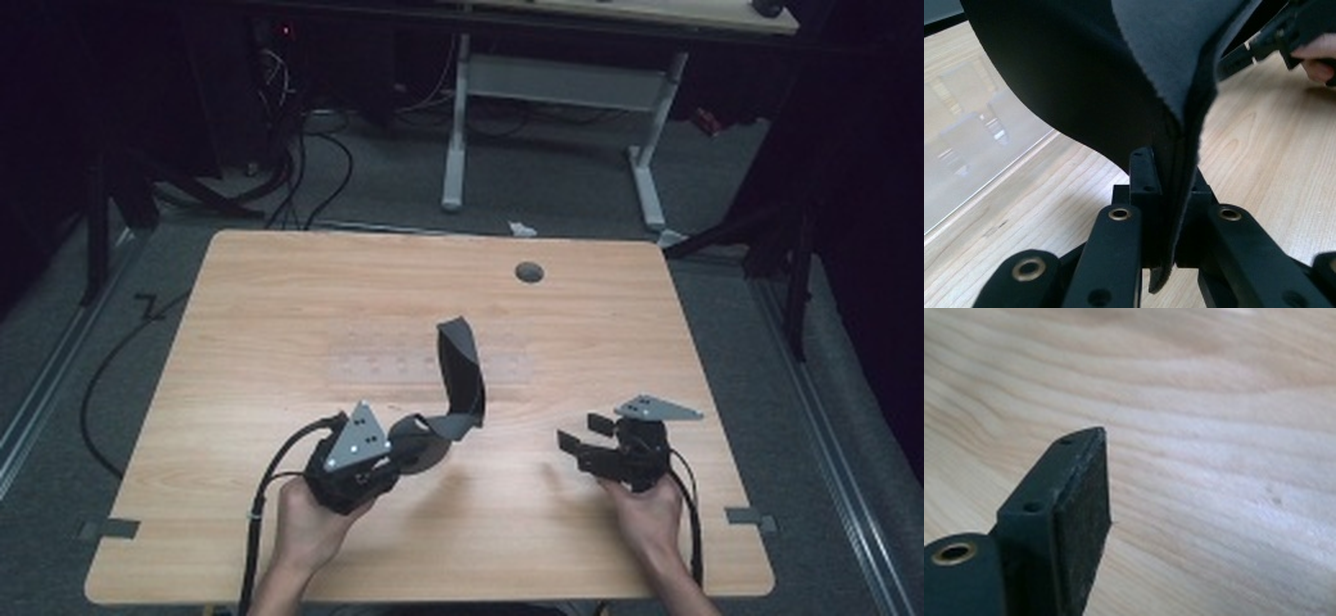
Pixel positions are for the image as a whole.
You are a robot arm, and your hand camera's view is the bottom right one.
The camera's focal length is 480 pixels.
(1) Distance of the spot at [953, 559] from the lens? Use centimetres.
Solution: 7.1 cm.
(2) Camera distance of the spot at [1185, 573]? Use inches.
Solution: 5.4 in.
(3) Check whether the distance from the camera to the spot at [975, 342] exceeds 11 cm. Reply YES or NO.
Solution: YES.
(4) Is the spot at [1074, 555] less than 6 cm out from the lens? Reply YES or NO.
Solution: NO.
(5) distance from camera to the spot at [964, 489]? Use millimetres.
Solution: 182 mm.
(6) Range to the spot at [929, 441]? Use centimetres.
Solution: 20.2 cm.
